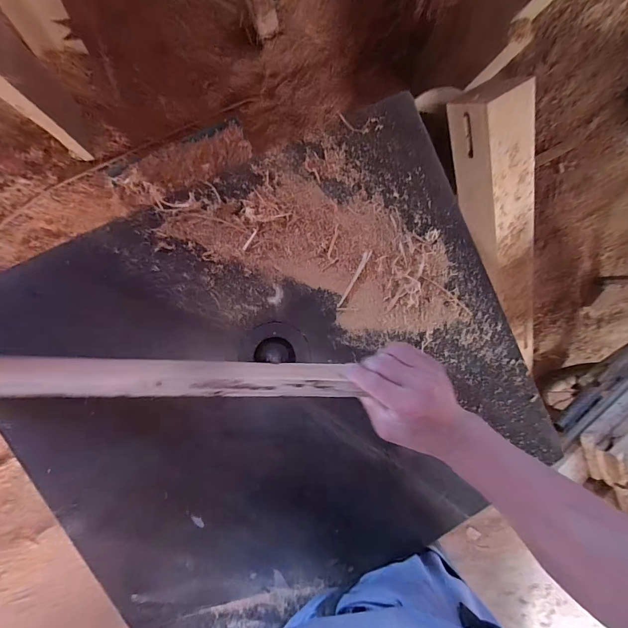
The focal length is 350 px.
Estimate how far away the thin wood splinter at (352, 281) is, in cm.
45.7
